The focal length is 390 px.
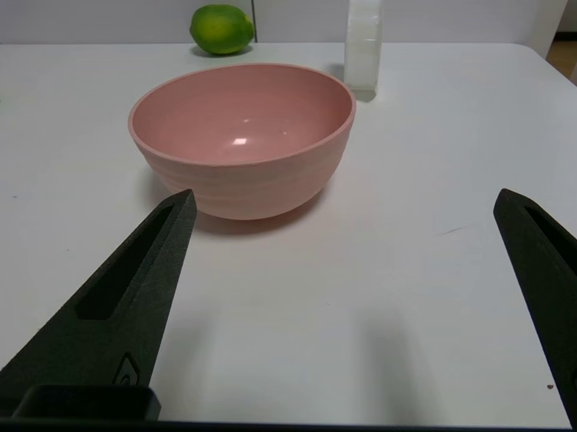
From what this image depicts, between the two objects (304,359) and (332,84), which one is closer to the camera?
(304,359)

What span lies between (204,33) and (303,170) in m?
0.385

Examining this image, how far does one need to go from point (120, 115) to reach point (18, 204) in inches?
6.07

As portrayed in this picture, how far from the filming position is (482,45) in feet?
1.829

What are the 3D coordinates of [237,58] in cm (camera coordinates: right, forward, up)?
(-7.2, 55.4, 22.2)

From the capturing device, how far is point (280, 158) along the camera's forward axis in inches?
8.48

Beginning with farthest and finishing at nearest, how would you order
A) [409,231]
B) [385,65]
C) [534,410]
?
[385,65] → [409,231] → [534,410]

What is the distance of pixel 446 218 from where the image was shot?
11.04 inches

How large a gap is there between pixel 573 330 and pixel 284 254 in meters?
0.196

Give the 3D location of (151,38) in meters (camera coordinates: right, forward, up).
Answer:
(-0.211, 0.612, 0.275)

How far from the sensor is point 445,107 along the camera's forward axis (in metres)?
0.414

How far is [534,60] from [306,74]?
38.6 cm

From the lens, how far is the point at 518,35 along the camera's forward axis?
553 mm

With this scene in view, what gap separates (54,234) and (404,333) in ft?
0.826

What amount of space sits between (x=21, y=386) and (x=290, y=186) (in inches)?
7.32

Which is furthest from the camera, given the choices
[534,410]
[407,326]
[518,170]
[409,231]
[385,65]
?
[385,65]

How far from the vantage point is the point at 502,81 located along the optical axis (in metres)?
0.459

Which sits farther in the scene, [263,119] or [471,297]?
[263,119]

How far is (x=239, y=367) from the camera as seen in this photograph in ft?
0.668

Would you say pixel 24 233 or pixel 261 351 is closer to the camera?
pixel 261 351

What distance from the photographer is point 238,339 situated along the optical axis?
0.216 metres

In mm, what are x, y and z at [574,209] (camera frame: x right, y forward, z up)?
(215, 280, 5)

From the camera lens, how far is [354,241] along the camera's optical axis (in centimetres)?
26.8
